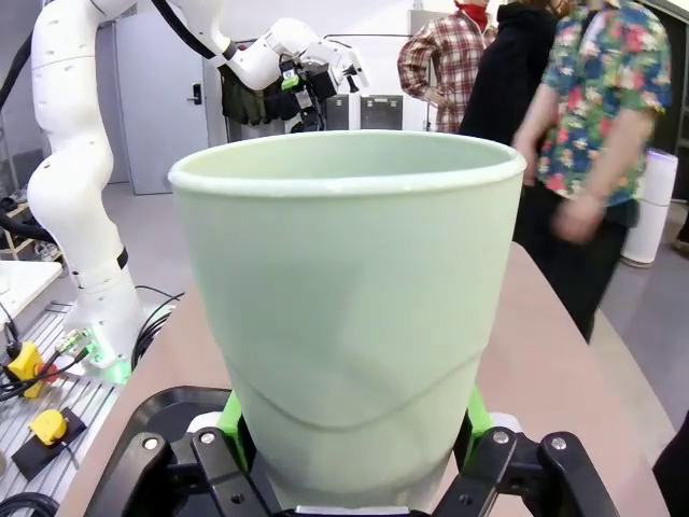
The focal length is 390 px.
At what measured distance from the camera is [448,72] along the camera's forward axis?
1.640 metres

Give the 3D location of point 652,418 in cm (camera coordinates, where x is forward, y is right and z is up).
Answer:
(121.3, 130.8, -62.3)

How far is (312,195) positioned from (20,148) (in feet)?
12.243

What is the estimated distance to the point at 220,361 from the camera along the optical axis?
453mm

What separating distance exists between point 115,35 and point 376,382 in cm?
441.1

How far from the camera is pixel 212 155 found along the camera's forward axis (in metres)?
0.097

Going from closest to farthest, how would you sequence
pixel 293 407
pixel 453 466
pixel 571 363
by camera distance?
pixel 293 407 < pixel 453 466 < pixel 571 363

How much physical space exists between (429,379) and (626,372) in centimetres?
195.1

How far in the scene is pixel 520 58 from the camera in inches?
46.98

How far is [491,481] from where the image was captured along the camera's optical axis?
0.267 ft

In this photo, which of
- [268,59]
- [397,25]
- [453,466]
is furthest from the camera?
[397,25]

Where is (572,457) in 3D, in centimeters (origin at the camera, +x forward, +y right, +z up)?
(8.4, 6.0, -4.9)

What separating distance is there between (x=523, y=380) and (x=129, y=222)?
142.00 inches

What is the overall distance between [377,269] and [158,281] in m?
2.569

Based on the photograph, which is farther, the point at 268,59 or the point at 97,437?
the point at 268,59

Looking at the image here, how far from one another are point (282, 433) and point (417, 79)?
76.60 inches

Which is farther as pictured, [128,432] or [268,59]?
[268,59]

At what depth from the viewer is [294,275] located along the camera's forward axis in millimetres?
62

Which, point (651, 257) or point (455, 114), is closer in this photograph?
point (455, 114)

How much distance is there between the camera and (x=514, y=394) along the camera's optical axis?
0.395m

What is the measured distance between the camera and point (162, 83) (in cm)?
319.4

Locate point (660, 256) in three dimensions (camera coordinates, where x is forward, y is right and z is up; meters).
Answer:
(2.424, 2.530, 0.127)

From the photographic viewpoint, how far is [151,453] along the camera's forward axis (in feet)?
0.285
